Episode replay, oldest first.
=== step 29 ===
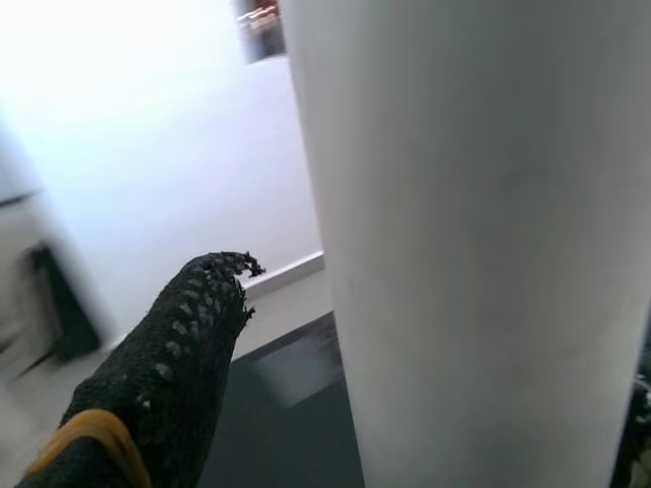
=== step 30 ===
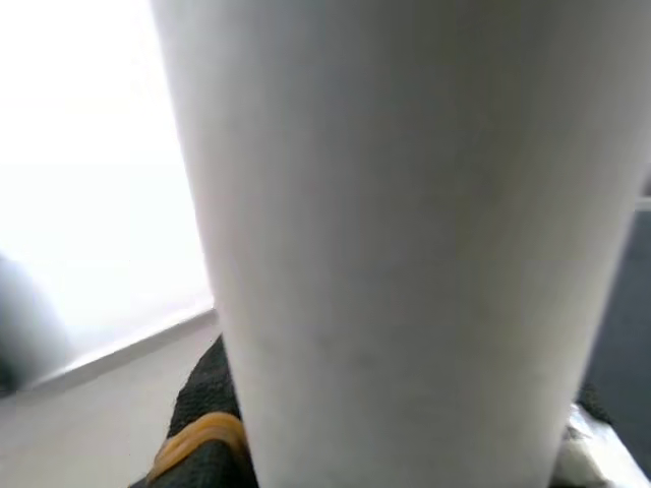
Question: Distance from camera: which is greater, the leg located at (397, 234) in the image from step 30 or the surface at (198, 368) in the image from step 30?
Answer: The surface at (198, 368) in the image from step 30.

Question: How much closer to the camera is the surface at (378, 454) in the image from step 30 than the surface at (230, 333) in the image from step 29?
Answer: 24 mm.

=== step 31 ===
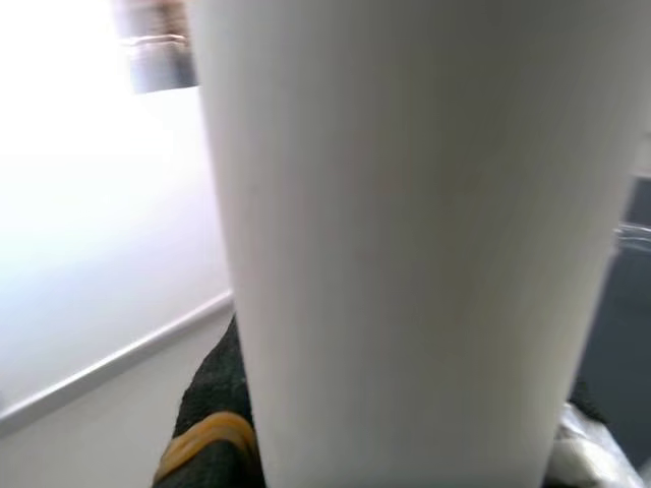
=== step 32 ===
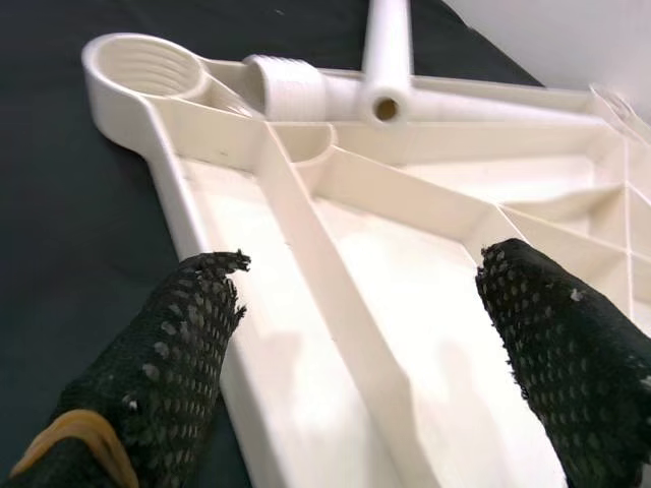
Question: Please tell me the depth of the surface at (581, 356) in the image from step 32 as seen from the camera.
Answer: 65 mm.

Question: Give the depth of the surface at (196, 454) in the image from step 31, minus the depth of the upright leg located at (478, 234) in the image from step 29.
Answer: 22 mm.

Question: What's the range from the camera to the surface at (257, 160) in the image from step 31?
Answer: 43 mm.

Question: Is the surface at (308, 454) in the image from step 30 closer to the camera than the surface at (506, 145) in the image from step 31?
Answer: No.

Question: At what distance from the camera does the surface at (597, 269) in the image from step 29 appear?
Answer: 46 mm.

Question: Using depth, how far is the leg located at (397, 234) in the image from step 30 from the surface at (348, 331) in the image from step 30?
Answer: 13 mm.

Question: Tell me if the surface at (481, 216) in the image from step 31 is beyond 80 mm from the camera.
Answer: No.

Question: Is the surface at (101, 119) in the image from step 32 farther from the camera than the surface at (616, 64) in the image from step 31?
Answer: Yes.

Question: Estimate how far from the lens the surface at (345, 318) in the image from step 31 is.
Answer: 46 mm.

